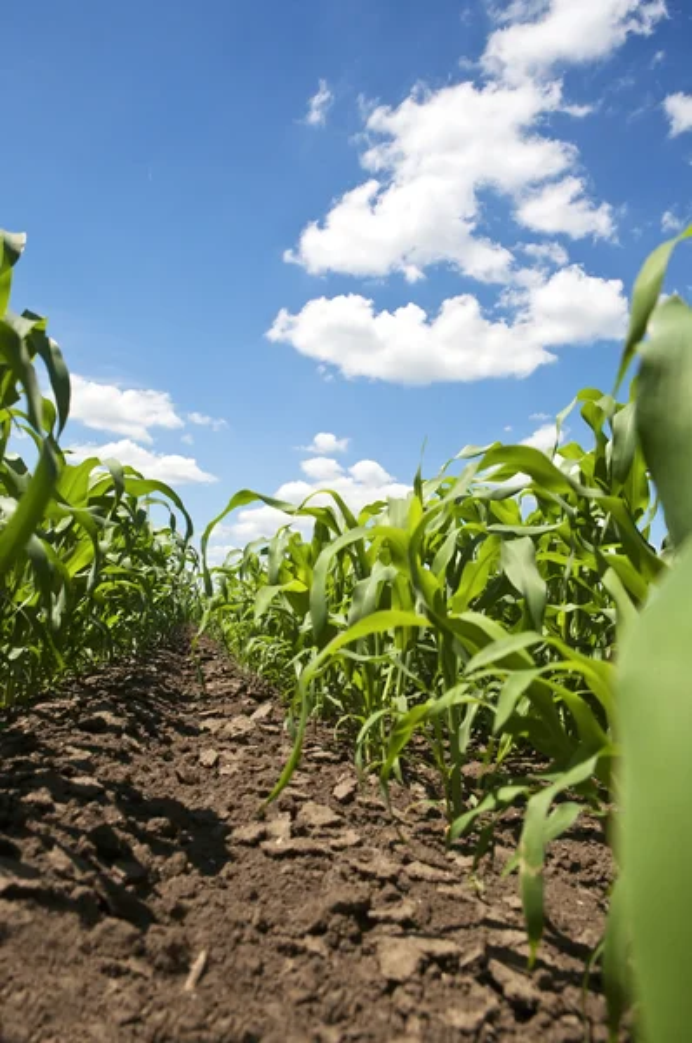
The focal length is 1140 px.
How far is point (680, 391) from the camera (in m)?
1.187
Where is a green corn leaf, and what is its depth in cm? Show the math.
Location: (525, 576)
Opposite edges: (513, 539), (541, 628)
Span in the image = √((541 - 513)² + (628 - 539)²) = 93 px
Actual span ≈ 13.0 cm
Depth = focal length · actual span / span in the image = 1140 · 13.0 / 93 = 159.4 cm
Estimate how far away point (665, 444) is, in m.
1.192
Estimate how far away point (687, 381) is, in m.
1.190
